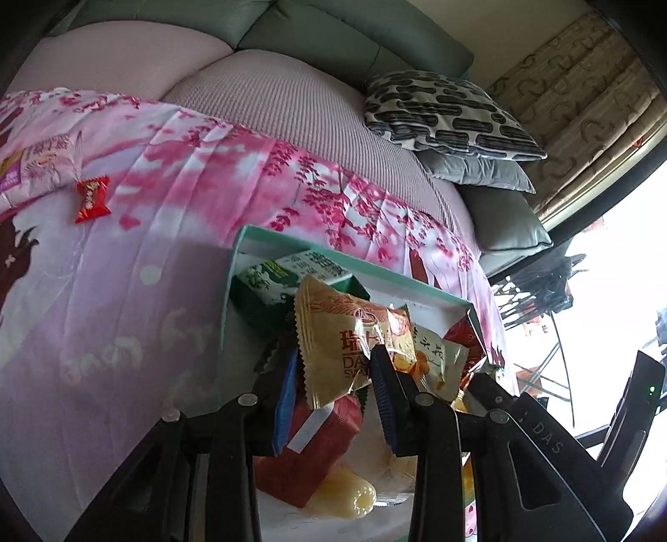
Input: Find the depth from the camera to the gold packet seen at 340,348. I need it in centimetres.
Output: I'd say 11.0 cm.
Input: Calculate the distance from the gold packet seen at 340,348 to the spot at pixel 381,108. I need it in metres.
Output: My estimate is 0.501 m.
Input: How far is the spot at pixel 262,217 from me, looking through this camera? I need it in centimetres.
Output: I'd estimate 19.8 cm.
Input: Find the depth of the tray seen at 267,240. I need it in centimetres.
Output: Roughly 16.8 cm from the viewpoint.
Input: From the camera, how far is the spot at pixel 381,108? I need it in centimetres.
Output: Its depth is about 41.7 cm.
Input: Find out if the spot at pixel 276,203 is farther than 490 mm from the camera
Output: no
